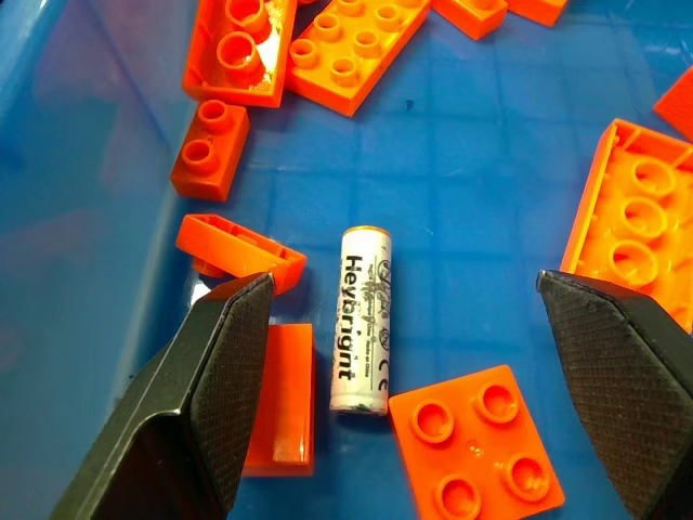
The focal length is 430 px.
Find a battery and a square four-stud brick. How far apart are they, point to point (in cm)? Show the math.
Battery: at (362, 317), depth ~ 11.2 cm
Square four-stud brick: at (475, 452), depth ~ 9.9 cm
Offset in the image plane ~ 3.9 cm
Depth offset = 11.2 - 9.9 = 1.3 cm
Total distance = sqrt(offset in the image plane**2 + depth offset**2) = sqrt(3.9**2 + 1.3**2) = 4.1 cm
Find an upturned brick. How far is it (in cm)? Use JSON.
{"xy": [280, 402], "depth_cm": 10.3}
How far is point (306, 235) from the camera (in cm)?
13.4
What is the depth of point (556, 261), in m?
0.132
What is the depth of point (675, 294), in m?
0.121
